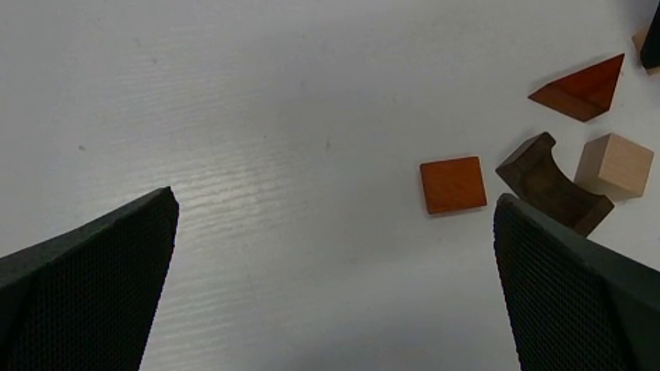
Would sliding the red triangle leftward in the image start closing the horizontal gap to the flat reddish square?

yes

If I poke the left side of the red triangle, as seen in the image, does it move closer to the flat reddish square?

no

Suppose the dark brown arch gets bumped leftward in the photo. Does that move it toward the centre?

yes

